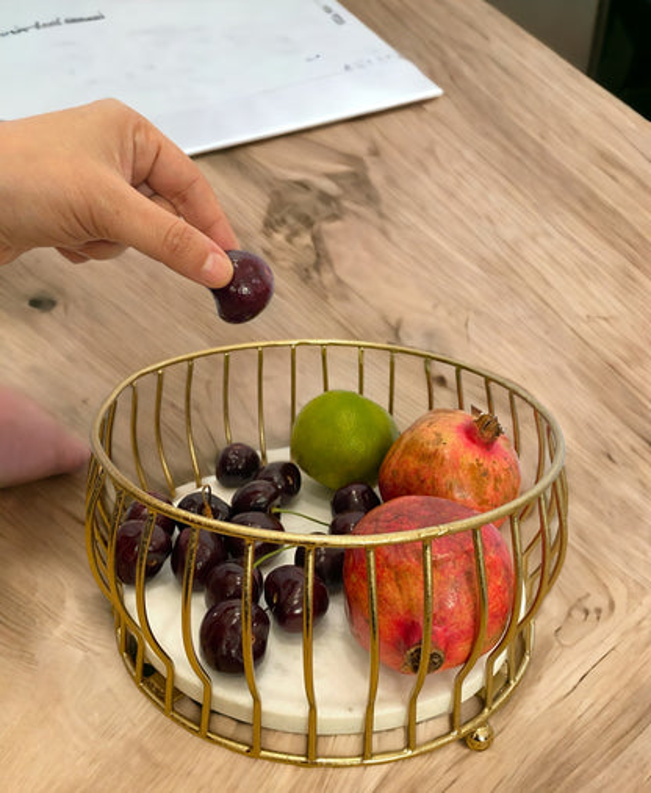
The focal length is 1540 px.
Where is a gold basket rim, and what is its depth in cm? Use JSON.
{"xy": [330, 540], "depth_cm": 68.1}
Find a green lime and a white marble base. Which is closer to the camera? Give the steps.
Green lime: pixel (341, 438), depth ≈ 84.3 cm
White marble base: pixel (288, 656), depth ≈ 76.3 cm
Comparison: 76.3 < 84.3
Closer: white marble base
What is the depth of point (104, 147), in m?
0.850
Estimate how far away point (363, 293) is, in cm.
105.9
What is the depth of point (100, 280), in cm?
105.3
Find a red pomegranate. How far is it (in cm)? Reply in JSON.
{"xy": [412, 585], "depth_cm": 71.7}
